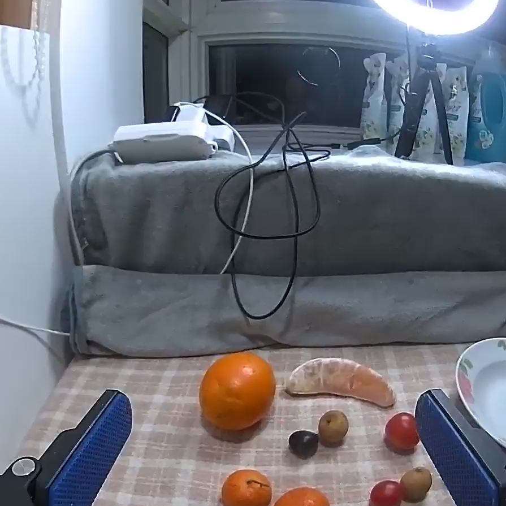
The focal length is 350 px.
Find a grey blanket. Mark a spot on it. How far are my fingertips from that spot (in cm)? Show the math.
Where the fingertips would meet: pixel (273, 383), depth ≈ 13.1 cm
Grey blanket: pixel (414, 252), depth ≈ 40.9 cm
Forward = object depth − fingertip depth = 40.9 − 13.1 = 27.8 cm
Right of the fingertips ≈ 17.6 cm
Down from the fingertips ≈ -8.5 cm
Distance = √(forward² + right² + down²) = √(27.8² + 17.6² + (-8.5)²) = 34.0 cm
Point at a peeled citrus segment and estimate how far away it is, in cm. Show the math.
Pixel: (341, 377)
Edge pixels: (292, 373), (390, 386)
Size in pixels = √((390 − 292)² + (386 − 373)²) = 99 px
Real size ≈ 9.9 cm
Distance = focal length × real size / size in pixels = 350 × 9.9 / 99 = 35.0 cm
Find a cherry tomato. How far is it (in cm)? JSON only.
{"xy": [401, 433], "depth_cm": 26.2}
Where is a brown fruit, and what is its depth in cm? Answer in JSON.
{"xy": [332, 426], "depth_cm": 27.4}
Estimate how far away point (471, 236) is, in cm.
39.6
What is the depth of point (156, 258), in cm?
41.0
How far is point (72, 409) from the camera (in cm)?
30.3
